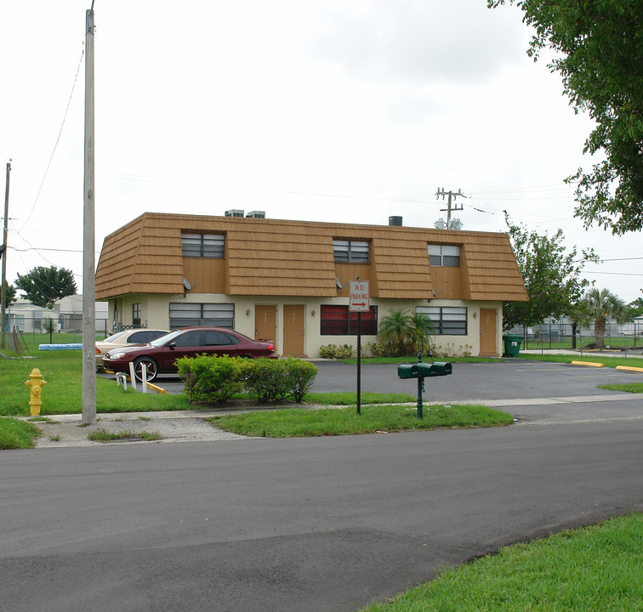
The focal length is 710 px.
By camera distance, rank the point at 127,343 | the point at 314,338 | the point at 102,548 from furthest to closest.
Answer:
the point at 314,338, the point at 127,343, the point at 102,548

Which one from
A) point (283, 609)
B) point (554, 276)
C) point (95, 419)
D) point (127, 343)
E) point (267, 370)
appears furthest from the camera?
point (554, 276)

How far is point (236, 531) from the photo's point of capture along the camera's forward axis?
612cm

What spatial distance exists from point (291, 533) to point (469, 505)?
210 cm

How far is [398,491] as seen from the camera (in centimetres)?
779

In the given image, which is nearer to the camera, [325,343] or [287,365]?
[287,365]

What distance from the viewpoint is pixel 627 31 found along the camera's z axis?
9.04m

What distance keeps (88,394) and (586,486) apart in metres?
8.91

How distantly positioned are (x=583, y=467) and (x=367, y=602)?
5.61 metres

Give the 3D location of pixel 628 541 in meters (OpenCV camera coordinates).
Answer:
(2.46, 1.89, 5.67)

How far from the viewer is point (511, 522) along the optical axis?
664 cm

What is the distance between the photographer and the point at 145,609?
175 inches

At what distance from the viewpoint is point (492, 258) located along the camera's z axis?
3525 cm

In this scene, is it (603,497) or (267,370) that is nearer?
(603,497)

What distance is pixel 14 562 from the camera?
5258 mm

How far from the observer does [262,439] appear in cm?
1196

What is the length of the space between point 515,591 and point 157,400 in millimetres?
12218

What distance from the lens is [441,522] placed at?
21.6ft

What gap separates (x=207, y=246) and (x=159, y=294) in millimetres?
3118

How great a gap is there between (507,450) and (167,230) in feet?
70.3

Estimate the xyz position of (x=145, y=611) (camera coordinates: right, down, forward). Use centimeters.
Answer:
(-111, 192, 443)

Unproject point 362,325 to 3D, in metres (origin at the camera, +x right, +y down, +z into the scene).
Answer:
(1.90, 0.92, 32.53)

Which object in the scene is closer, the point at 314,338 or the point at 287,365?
the point at 287,365
